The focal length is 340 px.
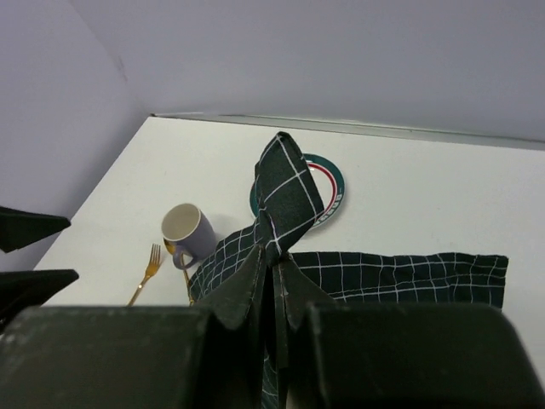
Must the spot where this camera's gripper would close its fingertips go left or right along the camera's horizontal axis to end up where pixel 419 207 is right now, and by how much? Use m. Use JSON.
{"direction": "right", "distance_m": 0.274}

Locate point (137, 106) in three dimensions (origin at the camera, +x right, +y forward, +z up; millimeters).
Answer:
(-405, 1023, 298)

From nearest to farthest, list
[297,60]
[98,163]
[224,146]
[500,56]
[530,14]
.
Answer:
[530,14] < [500,56] < [297,60] < [224,146] < [98,163]

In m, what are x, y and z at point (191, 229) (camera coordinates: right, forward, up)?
(-0.149, 0.640, -0.050)

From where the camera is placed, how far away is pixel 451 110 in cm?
66.1

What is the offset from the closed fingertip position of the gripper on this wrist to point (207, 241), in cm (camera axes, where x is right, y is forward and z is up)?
(-11.7, 48.6, -5.1)

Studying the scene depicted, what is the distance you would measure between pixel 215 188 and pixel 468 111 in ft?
1.79

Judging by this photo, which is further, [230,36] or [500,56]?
[230,36]

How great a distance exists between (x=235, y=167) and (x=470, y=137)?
50.7cm

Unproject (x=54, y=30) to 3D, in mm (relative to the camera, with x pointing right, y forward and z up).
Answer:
(-498, 769, 402)

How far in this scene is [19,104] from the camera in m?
0.73

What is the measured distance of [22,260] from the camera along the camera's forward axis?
0.79 meters

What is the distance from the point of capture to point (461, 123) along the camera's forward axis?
26.70 inches

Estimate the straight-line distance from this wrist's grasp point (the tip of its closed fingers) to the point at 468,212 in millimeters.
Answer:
555

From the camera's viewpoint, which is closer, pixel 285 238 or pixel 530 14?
pixel 285 238

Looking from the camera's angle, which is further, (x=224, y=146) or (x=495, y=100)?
(x=224, y=146)

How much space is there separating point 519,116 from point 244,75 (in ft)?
1.87

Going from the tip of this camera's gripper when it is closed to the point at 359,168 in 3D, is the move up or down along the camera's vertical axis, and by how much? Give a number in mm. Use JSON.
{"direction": "up", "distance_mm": 94}

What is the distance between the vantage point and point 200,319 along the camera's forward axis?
1.60 inches

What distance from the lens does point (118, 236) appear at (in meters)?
0.77

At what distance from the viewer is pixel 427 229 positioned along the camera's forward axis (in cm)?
58.4

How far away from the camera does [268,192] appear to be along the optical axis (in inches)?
4.96

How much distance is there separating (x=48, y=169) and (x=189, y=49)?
0.45m

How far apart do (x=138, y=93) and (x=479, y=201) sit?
3.053ft

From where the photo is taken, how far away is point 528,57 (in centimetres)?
52.8

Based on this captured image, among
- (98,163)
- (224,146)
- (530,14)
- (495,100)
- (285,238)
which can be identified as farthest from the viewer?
(98,163)

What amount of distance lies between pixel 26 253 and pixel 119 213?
9.41 inches
